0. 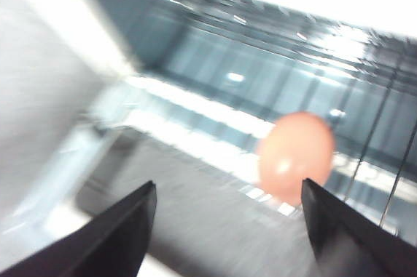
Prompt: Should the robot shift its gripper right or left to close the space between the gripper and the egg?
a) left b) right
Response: b) right

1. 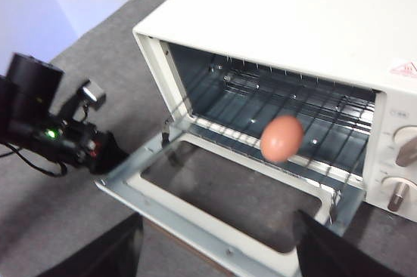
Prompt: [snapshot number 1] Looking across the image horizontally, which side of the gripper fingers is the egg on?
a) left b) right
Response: b) right

